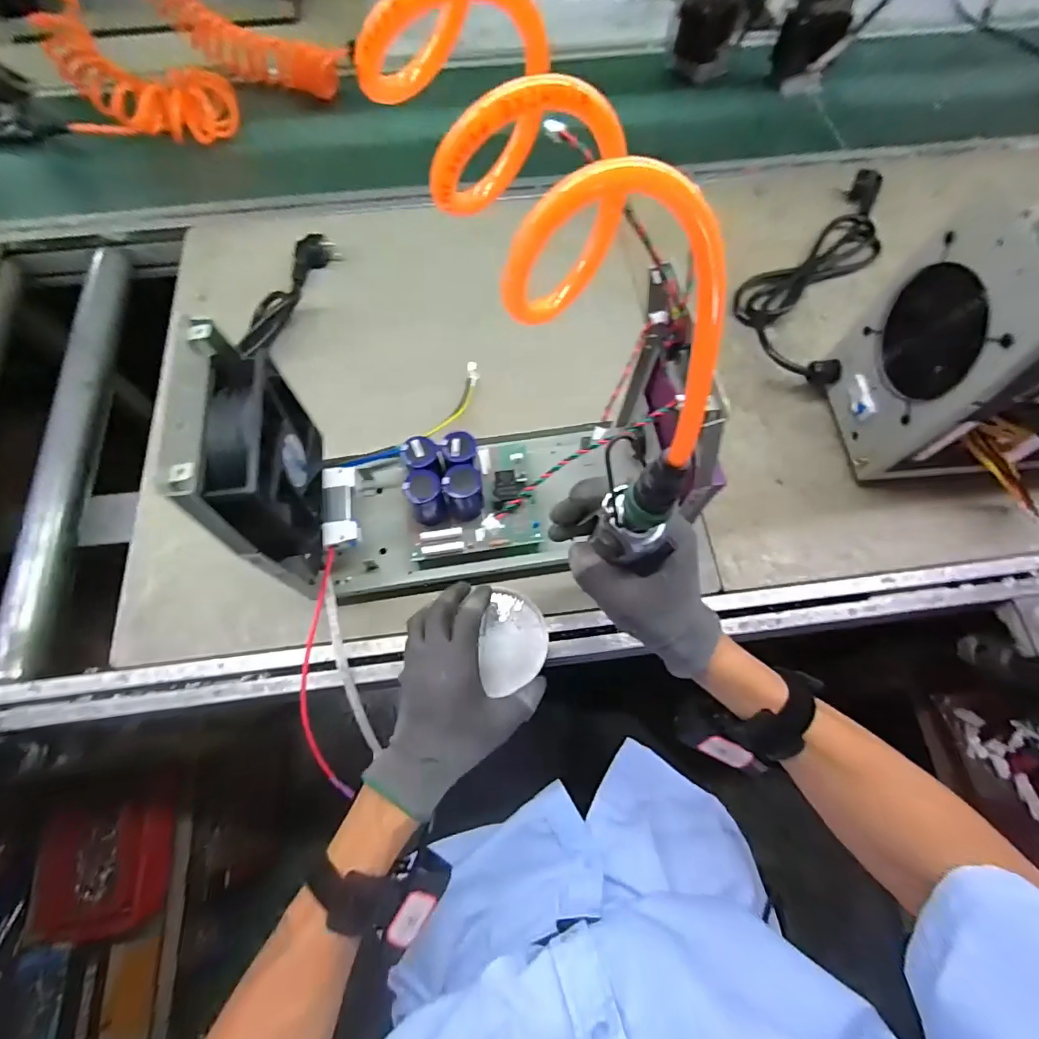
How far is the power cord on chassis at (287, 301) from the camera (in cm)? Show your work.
Endpoints: (327, 239), (238, 350)
Real span ≈ 17.9 cm
Apparent span = √((327 - 238)² + (350 - 239)²) = 142 px
Focal length ≈ 500 px
Depth = focal length · real span / apparent span = 500 · 17.9 / 142 = 63.0 cm
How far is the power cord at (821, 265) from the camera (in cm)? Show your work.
Endpoints: (862, 168), (793, 374)
Real span ≈ 27.9 cm
Apparent span = √((862 - 793)² + (374 - 168)²) = 217 px
Depth = focal length · real span / apparent span = 500 · 27.9 / 217 = 64.3 cm
